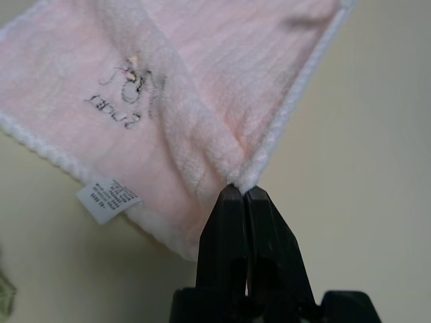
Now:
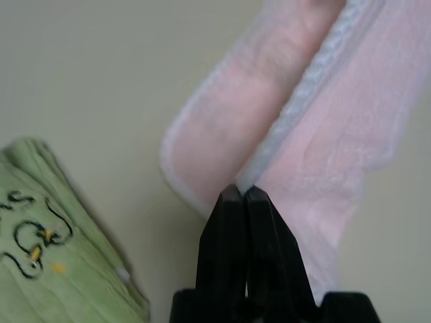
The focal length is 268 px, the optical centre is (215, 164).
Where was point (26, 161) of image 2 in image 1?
out of view
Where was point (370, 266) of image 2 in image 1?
hidden
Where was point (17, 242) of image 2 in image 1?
out of view
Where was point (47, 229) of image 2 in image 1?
out of view
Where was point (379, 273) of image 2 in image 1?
hidden
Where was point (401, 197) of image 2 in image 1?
[299, 180]
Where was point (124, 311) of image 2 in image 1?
out of view
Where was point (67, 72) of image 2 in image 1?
out of view
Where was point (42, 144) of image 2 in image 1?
out of view
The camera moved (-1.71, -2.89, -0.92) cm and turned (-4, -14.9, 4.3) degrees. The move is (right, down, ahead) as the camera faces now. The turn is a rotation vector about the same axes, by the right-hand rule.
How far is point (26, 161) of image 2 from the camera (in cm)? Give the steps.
Same point in image 1: out of view, so can't triangulate
Depth ≈ 19.0 cm
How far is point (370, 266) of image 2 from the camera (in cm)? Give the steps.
Same point in image 1: hidden, so can't triangulate
Depth ≈ 16.5 cm
